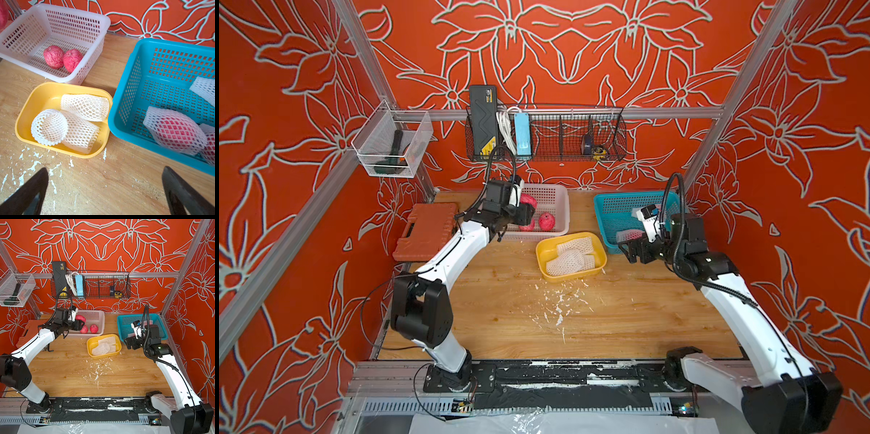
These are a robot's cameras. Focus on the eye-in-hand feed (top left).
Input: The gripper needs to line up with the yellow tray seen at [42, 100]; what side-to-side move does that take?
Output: left 0.201 meters
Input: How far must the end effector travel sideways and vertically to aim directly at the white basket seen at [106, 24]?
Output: left 0.002 meters and up 0.129 meters
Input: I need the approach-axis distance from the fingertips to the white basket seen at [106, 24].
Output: roughly 0.377 meters
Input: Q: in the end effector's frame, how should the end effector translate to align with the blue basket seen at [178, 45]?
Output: right 0.179 meters and up 0.077 meters
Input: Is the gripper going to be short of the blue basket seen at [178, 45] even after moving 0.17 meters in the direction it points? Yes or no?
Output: yes
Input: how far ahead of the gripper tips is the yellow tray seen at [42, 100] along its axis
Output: roughly 0.277 meters
